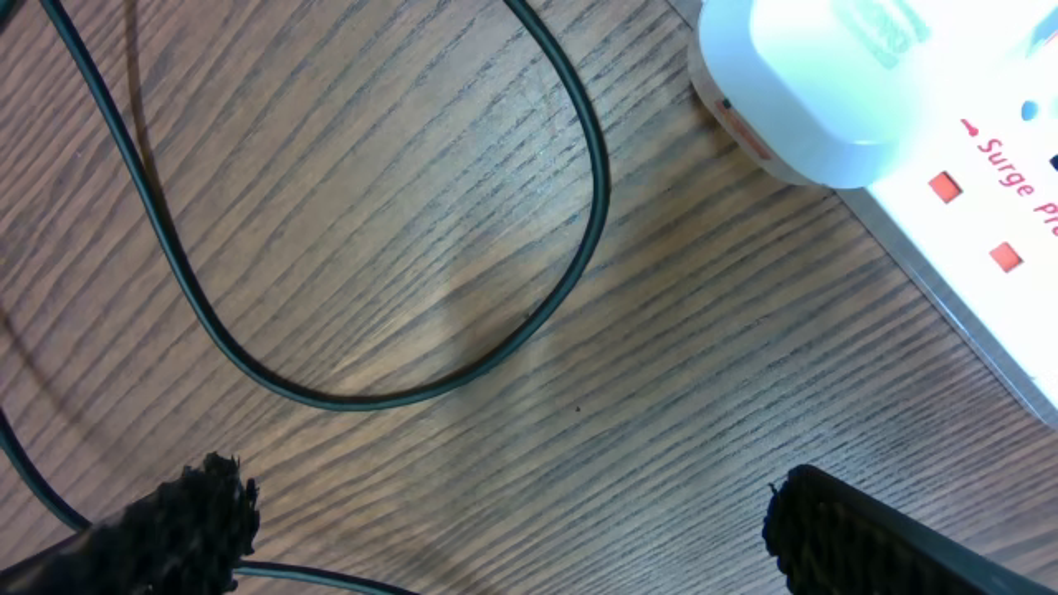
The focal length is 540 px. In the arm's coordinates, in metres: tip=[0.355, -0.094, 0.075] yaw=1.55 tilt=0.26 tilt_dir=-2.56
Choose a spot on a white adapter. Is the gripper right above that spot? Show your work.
White adapter: at (883, 98)
Spot straight below the gripper: (563, 347)
Offset right in the image ≈ 0.061 m
Offset up in the image ≈ 0.068 m
Image right, in the arm's axes = (cos(yaw), sin(yaw)) = (cos(1.55), sin(1.55)) = (0.021, 1.000)
Image up, in the arm's axes = (-sin(yaw), cos(yaw)) = (-1.000, 0.021)
Move = offset right × image right + offset up × image up = 0.061 × (0.021, 1.000) + 0.068 × (-1.000, 0.021) = (-0.067, 0.062) m
New position = tip + move = (0.355, -0.094) + (-0.067, 0.062) = (0.288, -0.032) m
Length of the move = √((-0.067)² + 0.062²) = 0.091 m
Lined up (within 0.02 m)? 0.091 ≥ 0.02, so no
